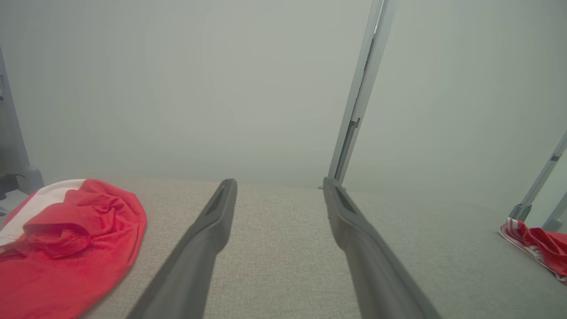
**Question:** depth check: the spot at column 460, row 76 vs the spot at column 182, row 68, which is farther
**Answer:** The spot at column 460, row 76

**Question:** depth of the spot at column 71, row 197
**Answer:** 266 millimeters

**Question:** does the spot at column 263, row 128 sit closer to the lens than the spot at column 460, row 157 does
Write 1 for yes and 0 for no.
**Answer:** 1

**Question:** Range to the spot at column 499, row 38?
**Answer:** 659 millimeters

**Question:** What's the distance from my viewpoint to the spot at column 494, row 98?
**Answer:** 744 millimeters

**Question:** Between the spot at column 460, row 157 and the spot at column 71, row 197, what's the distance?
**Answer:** 1120 millimeters

